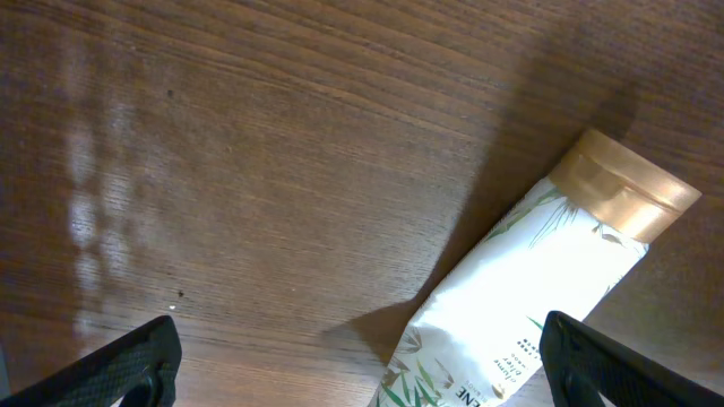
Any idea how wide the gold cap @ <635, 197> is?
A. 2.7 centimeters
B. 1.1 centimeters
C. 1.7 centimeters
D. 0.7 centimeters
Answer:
A.
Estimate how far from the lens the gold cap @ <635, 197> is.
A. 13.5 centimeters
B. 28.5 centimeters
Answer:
A.
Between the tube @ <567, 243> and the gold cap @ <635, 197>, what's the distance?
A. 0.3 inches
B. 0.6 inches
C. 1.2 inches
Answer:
C.
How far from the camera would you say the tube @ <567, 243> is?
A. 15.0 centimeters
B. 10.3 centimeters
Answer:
A.
